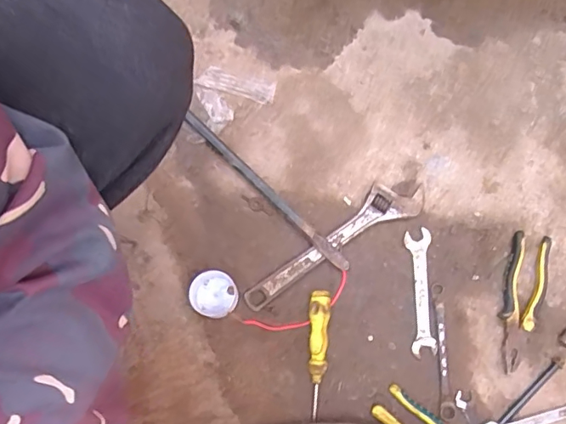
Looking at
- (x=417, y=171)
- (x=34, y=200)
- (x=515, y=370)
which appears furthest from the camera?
(x=417, y=171)

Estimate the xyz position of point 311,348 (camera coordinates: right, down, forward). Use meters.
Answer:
(0.038, 0.181, 0.643)

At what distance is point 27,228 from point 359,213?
465 mm

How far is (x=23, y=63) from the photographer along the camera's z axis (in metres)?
0.320

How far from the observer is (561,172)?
0.689 m

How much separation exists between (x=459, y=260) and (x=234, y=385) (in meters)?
0.353

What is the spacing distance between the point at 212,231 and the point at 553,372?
506 millimetres

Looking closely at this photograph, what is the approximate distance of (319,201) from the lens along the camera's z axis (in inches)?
28.08

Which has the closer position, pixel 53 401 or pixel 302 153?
pixel 53 401

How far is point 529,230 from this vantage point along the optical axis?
0.676 meters

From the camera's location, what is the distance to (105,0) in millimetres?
328

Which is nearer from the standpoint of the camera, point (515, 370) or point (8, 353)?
point (8, 353)

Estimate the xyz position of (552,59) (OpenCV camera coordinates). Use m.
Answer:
(0.411, -0.233, 0.728)

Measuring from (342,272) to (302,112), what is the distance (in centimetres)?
24.1

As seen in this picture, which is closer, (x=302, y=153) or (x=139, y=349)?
(x=139, y=349)

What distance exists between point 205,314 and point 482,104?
50.2 centimetres

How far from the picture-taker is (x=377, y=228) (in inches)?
27.54

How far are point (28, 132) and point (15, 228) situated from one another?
61 mm

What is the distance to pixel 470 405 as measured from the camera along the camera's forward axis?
624 mm

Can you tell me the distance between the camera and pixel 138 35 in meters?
0.329

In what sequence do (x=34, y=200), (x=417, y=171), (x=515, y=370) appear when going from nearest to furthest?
(x=34, y=200) < (x=515, y=370) < (x=417, y=171)

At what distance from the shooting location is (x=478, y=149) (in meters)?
0.707

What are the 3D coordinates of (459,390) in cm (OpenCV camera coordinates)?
(23.7, 24.0, 63.3)
